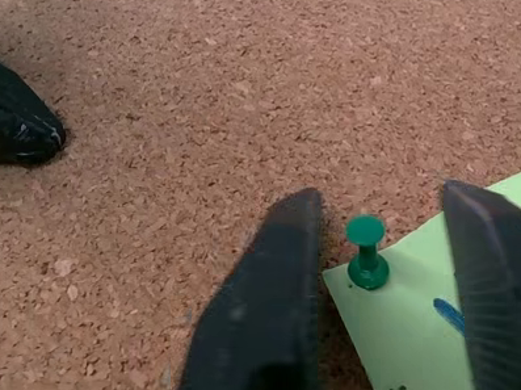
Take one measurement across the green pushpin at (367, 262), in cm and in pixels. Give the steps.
Physical span ≈ 1.5 cm
Endpoints: (365, 214), (369, 289)
Span in pixels = √((369 − 365)² + (289 − 214)²) = 75 px
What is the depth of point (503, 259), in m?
0.07
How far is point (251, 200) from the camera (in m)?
0.12
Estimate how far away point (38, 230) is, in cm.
11.4
